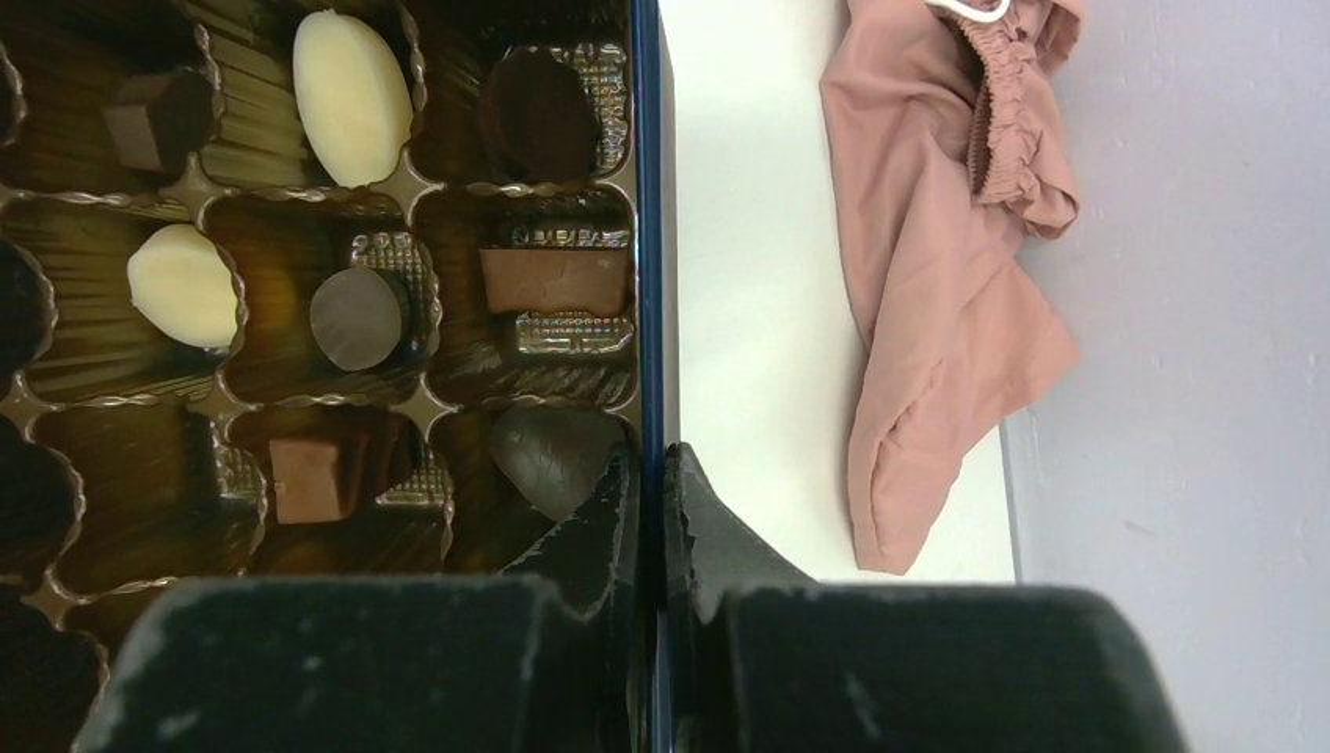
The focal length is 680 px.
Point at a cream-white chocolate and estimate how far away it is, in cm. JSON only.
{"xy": [353, 101], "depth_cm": 15.1}
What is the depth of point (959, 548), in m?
0.520
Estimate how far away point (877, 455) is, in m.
0.392
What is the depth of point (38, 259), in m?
0.146
